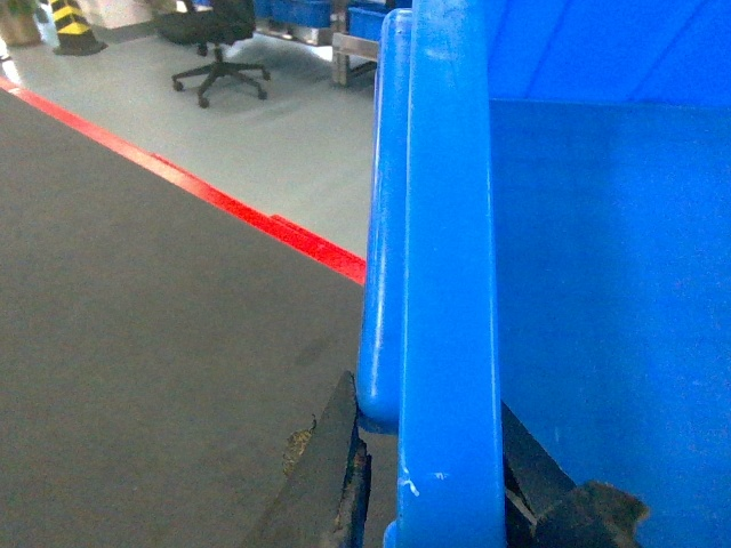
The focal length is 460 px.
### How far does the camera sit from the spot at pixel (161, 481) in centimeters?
It's 34.1 cm away.

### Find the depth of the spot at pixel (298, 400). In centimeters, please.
39.8 cm, roughly.

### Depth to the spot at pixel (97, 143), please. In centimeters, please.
I'd estimate 77.5 cm.

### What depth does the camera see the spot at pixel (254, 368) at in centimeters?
About 42.1 cm.

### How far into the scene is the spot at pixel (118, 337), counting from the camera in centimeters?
Estimated at 43.6 cm.

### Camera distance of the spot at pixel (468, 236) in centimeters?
The camera is 7.5 cm from the spot at pixel (468, 236).

